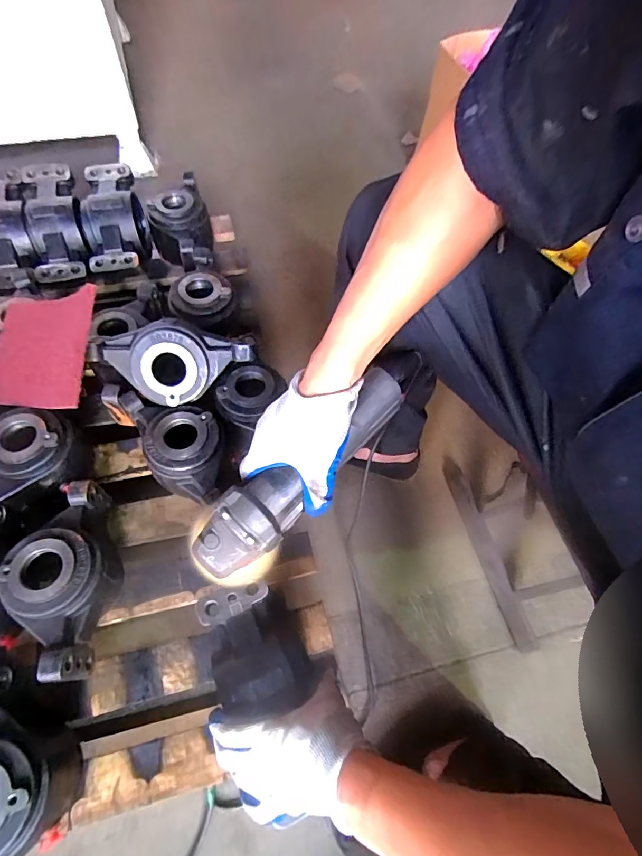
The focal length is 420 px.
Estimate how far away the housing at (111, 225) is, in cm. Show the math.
Edge pixels: (104, 164), (123, 270)
Real span ≈ 20.5 cm
Apparent span = √((123 - 104)² + (270 - 164)²) = 108 px
Distance from the camera = focal length × real span / apparent span = 420 × 20.5 / 108 = 79.7 cm
